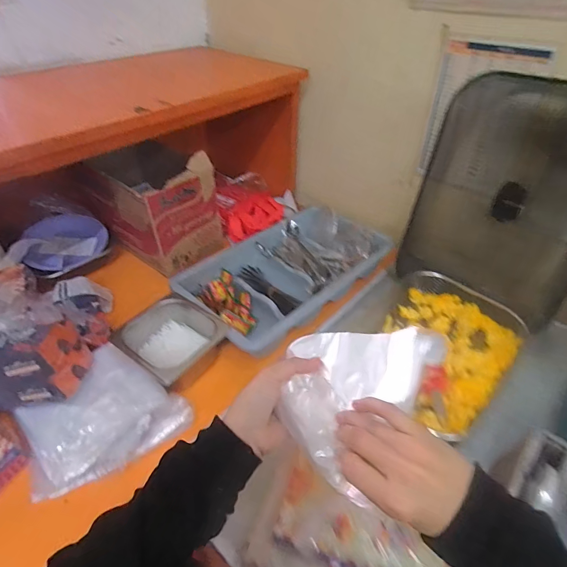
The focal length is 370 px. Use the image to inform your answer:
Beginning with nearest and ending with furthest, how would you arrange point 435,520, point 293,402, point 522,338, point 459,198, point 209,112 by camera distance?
point 435,520 → point 293,402 → point 522,338 → point 209,112 → point 459,198

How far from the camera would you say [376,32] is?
90.2 cm

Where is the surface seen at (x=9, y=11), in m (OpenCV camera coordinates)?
(-0.570, -0.567, 0.809)

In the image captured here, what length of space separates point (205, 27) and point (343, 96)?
1.657ft

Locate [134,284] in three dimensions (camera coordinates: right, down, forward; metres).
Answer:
(-0.403, 0.004, 1.013)

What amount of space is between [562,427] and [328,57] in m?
1.013

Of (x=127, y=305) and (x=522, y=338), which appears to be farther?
(x=127, y=305)

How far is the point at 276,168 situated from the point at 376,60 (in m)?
0.391

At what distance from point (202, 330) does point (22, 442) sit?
0.360 m

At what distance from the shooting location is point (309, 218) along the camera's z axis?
1.080 m

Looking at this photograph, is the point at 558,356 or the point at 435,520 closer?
the point at 435,520

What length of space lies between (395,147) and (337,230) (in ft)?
0.931

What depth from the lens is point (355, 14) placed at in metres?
0.914

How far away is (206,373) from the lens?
76.7 centimetres

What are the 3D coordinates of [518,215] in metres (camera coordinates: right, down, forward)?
(0.548, -0.159, 0.857)

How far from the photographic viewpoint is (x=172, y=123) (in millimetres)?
752

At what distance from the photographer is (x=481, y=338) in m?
0.751

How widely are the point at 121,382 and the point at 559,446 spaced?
2.296 feet

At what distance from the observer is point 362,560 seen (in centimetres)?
35.1

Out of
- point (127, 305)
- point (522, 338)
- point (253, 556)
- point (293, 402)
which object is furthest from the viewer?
point (127, 305)

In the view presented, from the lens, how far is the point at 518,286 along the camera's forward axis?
89.5 cm

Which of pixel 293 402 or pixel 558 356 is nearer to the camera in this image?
pixel 293 402

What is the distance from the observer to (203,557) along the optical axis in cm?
106.5
